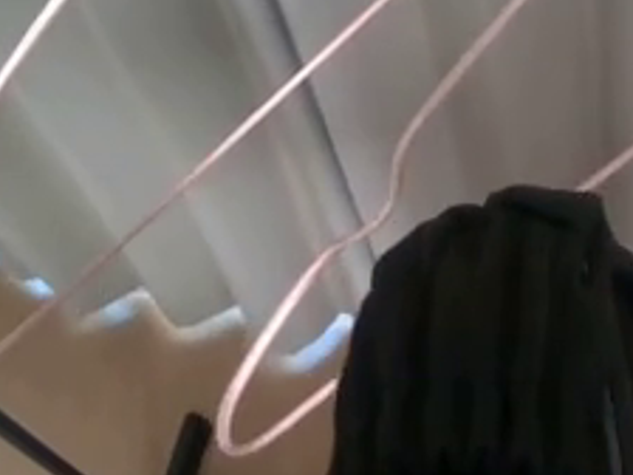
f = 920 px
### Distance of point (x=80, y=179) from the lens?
4.2 ft

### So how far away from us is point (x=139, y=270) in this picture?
4.7 ft

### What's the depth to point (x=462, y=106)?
3.3 ft

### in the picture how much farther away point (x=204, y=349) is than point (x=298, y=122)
1.9 ft

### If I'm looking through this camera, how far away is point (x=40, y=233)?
4.9 ft

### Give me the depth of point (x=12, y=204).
4.7 ft

